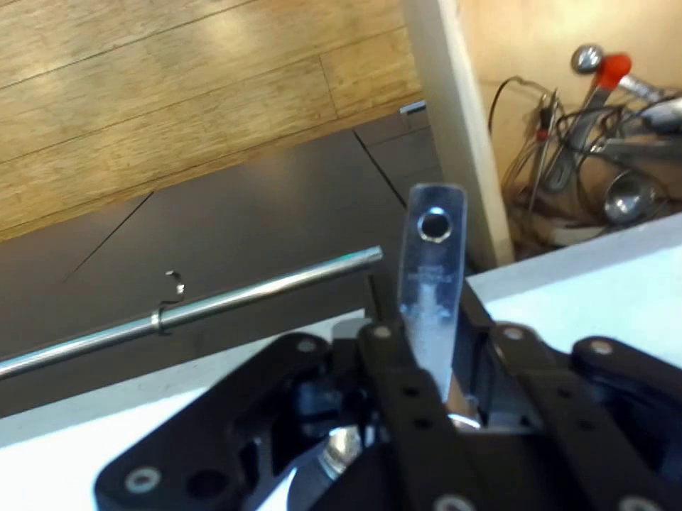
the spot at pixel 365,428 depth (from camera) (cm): 11.1
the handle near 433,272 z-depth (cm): 15.3
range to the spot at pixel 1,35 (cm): 105.9
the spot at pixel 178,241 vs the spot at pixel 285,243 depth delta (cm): 13.3
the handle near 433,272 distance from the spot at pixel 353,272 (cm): 20.5
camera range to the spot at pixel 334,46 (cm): 112.0
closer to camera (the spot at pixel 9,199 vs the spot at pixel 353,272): spot at pixel 353,272
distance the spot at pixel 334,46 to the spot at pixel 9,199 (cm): 82.9
